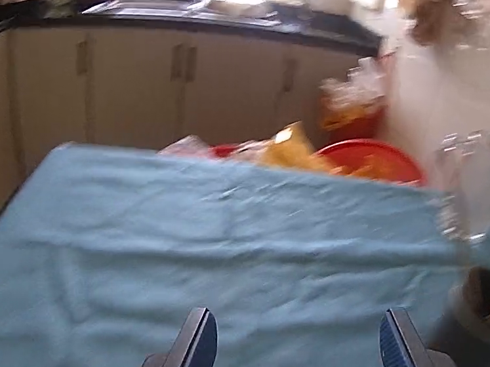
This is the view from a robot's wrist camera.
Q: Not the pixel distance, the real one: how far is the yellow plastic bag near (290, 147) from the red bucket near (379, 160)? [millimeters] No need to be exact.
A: 255
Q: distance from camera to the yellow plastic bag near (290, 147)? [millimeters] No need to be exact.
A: 893
